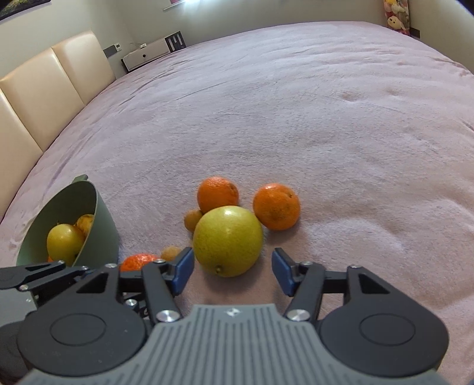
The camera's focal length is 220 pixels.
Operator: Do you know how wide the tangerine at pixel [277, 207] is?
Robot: About 4 cm
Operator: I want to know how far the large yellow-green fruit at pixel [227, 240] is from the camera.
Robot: About 18 cm
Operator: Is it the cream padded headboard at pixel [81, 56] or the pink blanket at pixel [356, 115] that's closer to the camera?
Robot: The pink blanket
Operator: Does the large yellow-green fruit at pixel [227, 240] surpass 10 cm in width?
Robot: No
